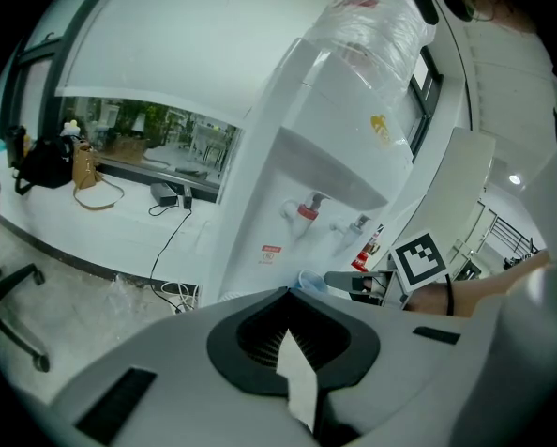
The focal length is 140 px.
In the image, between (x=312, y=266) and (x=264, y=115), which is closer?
(x=264, y=115)

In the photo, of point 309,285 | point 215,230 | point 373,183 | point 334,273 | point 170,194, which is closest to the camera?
point 215,230

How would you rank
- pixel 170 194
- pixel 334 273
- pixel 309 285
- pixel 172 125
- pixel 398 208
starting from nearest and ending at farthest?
1. pixel 334 273
2. pixel 309 285
3. pixel 170 194
4. pixel 172 125
5. pixel 398 208

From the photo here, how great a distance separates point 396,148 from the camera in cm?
16.4

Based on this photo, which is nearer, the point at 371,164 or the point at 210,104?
the point at 371,164

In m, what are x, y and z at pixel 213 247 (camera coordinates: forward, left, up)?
(0.171, 0.083, -0.030)

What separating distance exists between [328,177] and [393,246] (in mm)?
133

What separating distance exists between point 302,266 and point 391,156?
0.263 metres

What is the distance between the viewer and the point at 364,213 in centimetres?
25.8

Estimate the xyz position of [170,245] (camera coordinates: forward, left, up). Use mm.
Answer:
(440, 388, -79)

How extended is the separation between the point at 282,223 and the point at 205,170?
85.2 centimetres

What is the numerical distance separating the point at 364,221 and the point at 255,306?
20.6 centimetres

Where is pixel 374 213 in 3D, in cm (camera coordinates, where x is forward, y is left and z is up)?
(25.1, -19.4, 2.0)

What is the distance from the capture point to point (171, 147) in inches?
27.42

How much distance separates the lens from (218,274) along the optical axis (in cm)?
19.5

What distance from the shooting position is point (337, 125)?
0.128m

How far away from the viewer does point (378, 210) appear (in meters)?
0.247

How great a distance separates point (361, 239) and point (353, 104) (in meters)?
0.250

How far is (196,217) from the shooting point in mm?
538

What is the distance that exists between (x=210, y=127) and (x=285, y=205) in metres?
0.807

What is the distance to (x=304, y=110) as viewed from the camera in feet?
0.373

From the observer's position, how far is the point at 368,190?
0.201m

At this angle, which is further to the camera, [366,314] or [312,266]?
[312,266]
